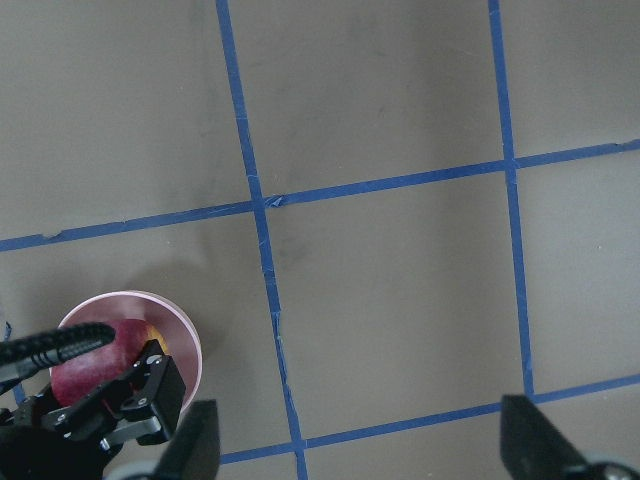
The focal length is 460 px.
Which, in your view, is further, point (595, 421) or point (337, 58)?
point (595, 421)

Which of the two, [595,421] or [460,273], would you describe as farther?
[595,421]

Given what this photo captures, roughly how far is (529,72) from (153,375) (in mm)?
397

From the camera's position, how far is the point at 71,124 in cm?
39.2

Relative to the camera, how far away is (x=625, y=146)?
43.6 centimetres

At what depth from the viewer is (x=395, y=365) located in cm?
44.7

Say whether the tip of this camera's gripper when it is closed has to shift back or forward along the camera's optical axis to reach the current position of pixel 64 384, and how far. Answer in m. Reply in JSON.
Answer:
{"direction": "forward", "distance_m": 0.164}

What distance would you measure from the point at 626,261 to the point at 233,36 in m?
0.424

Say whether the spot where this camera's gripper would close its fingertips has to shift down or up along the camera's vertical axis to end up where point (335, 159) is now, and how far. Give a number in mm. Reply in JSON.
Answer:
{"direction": "up", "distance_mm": 131}

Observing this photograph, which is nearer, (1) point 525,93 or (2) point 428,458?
(1) point 525,93

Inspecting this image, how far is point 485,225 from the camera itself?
0.435 m

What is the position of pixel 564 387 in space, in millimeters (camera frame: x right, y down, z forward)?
(245, 147, 466)

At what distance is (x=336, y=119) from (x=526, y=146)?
0.583ft

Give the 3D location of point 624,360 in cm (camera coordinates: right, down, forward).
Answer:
(30.7, 12.0, 46.8)

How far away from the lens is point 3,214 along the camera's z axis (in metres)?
0.397

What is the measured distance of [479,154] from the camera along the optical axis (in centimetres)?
42.5

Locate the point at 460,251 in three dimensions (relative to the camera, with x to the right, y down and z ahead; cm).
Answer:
(13.1, 0.9, 43.6)

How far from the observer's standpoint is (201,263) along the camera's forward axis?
0.418m

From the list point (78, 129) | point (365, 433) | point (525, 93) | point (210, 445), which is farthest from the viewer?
point (365, 433)

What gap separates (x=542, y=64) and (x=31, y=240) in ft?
1.572

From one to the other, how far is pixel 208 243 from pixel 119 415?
6.86 inches

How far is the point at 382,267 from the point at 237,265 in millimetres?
133

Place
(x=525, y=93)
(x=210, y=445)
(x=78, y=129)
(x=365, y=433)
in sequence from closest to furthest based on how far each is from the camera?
1. (x=210, y=445)
2. (x=78, y=129)
3. (x=525, y=93)
4. (x=365, y=433)

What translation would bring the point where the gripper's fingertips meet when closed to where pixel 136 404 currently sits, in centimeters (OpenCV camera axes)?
(-11.6, 3.4, 10.1)

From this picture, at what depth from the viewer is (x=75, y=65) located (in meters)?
0.385

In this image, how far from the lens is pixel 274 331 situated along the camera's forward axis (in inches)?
17.03

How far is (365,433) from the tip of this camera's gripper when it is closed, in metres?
0.323
